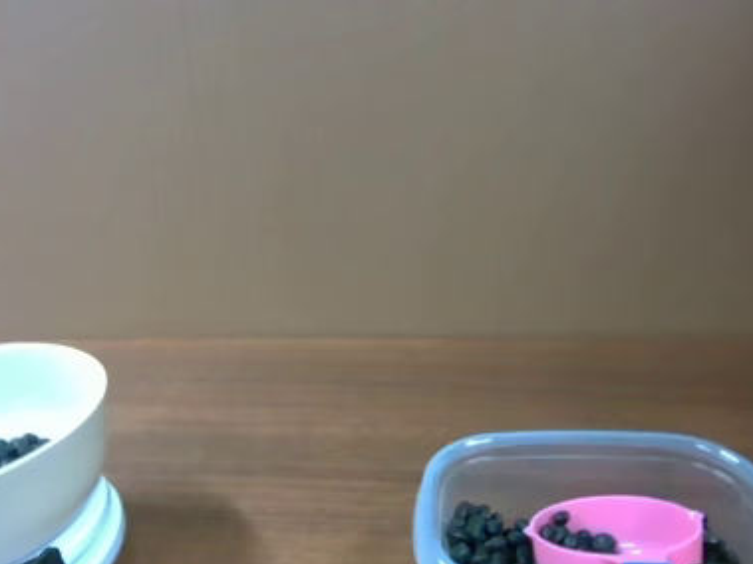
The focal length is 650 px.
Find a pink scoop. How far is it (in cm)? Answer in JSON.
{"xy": [652, 525], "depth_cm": 31.0}
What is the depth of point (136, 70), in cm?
55.4
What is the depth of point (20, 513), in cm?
29.1
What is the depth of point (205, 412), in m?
0.518
